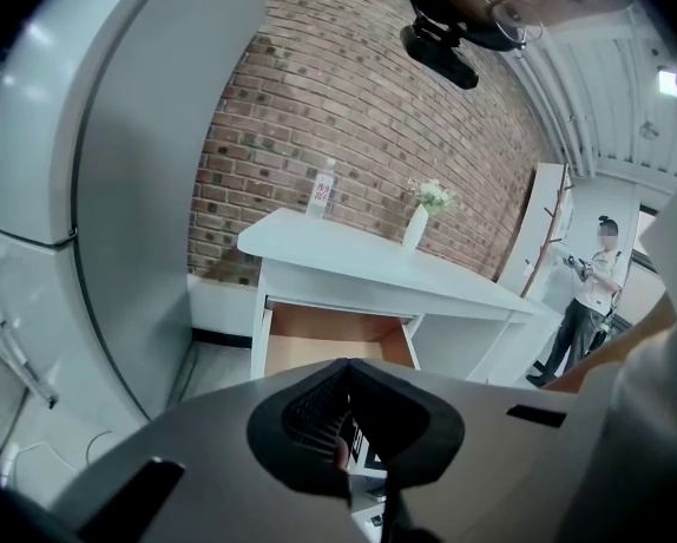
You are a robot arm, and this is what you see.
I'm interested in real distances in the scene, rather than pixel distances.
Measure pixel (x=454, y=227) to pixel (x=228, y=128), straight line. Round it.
approx. 123 centimeters

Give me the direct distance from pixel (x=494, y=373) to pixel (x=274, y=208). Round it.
approx. 138 centimeters

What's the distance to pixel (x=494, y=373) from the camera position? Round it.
approx. 70 centimeters

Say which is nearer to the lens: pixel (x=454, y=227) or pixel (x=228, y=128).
pixel (x=228, y=128)

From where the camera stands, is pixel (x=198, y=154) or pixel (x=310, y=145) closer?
pixel (x=198, y=154)

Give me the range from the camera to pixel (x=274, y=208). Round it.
approx. 67 centimeters

